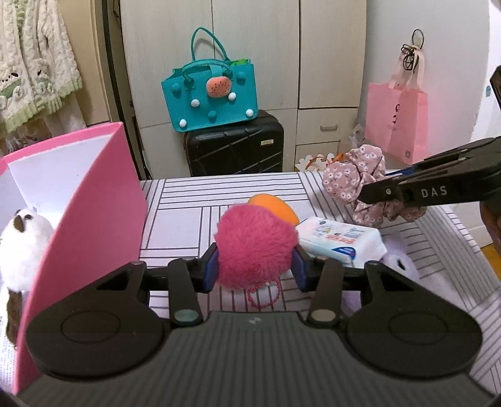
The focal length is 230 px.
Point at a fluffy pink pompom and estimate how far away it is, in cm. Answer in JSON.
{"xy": [256, 243], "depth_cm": 13.6}
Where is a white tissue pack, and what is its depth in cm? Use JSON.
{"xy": [353, 245], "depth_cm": 15.1}
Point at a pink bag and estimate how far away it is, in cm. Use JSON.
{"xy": [397, 109], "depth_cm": 68.7}
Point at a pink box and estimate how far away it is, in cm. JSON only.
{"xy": [58, 177], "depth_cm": 20.4}
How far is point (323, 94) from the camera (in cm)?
94.8
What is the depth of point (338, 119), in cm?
104.4
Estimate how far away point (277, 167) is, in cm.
86.7
